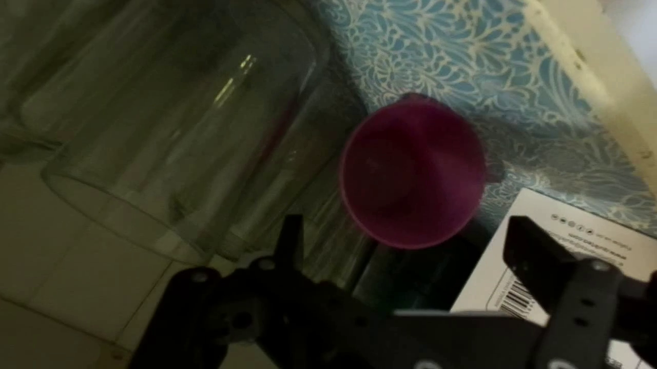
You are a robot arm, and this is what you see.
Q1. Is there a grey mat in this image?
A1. no

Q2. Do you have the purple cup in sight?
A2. yes

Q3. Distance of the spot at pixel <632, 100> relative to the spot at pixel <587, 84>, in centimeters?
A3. 2.0 cm

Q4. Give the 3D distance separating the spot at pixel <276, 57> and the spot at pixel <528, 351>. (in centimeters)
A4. 17.9 cm

